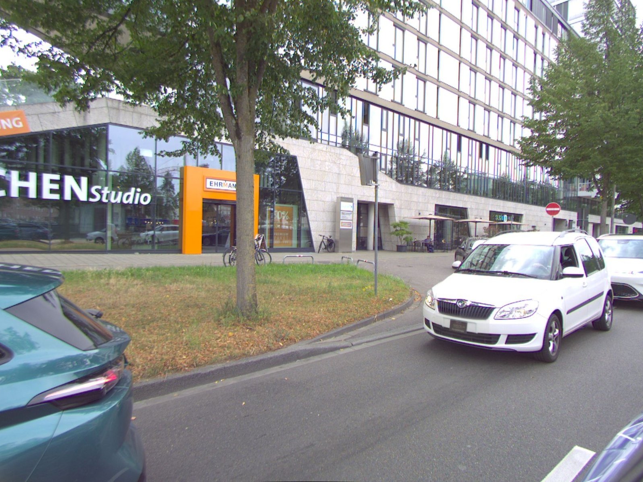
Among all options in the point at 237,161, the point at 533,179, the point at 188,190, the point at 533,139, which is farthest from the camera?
the point at 533,179

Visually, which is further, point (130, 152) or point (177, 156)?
point (130, 152)

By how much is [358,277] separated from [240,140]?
21.4 ft

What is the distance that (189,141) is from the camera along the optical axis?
8526 mm

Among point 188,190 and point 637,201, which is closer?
point 188,190

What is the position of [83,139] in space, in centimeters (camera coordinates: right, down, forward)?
(-1412, -579, 2319)

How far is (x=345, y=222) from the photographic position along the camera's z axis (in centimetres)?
2504

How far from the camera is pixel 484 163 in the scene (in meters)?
39.0

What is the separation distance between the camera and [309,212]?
24.0m

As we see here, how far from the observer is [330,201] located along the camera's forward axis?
82.4 ft

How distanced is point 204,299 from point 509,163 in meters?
42.5

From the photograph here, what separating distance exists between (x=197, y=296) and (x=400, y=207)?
2383cm

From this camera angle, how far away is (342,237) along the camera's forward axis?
81.6ft

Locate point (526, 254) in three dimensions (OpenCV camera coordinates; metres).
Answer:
(3.89, 0.25, 7.69)

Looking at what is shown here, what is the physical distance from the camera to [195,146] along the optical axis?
8905mm

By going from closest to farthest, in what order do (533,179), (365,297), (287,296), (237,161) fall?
1. (237,161)
2. (287,296)
3. (365,297)
4. (533,179)

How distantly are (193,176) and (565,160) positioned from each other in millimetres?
18099

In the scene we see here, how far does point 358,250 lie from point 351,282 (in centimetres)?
1720

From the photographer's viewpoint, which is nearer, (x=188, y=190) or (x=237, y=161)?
(x=237, y=161)

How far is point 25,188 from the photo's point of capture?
48.1 feet

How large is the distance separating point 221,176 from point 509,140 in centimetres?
3378

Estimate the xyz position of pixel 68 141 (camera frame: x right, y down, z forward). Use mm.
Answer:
(-16275, -6174, 25161)

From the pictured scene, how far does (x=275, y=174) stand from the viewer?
38799mm
